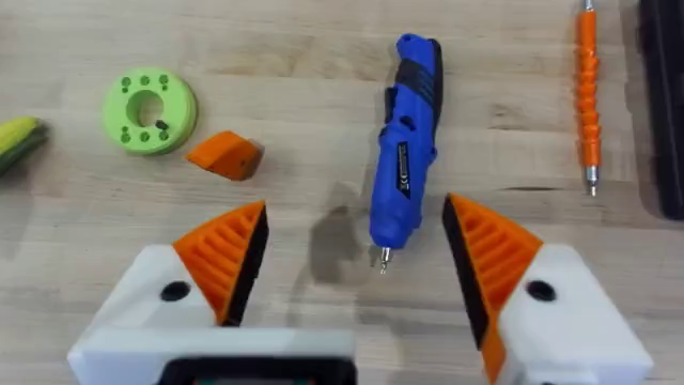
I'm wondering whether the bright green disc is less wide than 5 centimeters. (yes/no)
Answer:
no
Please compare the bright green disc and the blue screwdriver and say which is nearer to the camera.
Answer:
the blue screwdriver
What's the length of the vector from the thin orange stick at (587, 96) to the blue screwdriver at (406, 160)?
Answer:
approximately 19.6 centimeters
